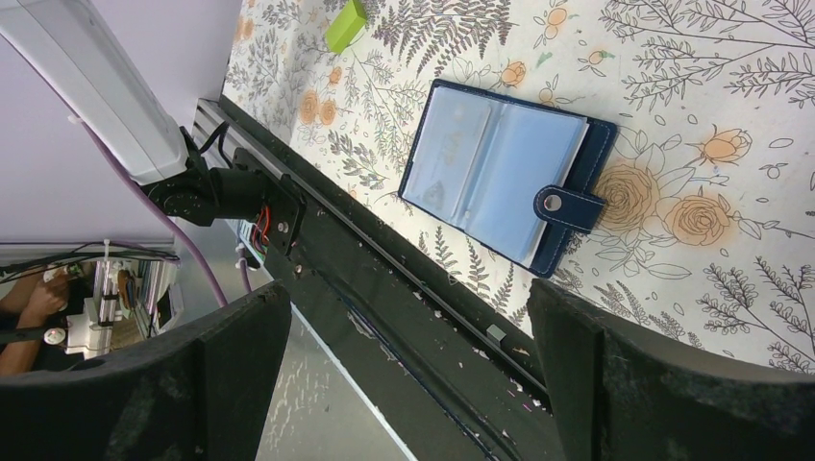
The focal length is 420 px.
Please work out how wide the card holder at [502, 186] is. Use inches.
The card holder at [502, 186]: about 3.9 in.
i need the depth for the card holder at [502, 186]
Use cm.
The depth is 28.1 cm.
